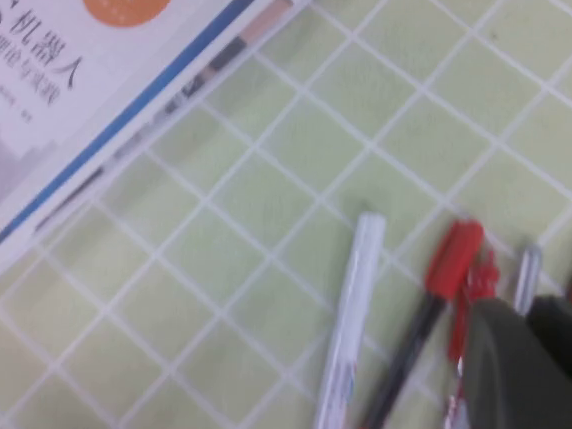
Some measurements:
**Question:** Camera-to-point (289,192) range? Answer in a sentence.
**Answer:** The depth of point (289,192) is 31.5 centimeters.

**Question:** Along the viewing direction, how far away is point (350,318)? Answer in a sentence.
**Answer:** The range from the camera to point (350,318) is 30.0 centimeters.

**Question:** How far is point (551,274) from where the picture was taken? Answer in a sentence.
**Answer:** The distance between the lens and point (551,274) is 29.1 centimeters.

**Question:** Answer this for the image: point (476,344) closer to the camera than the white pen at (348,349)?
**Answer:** Yes

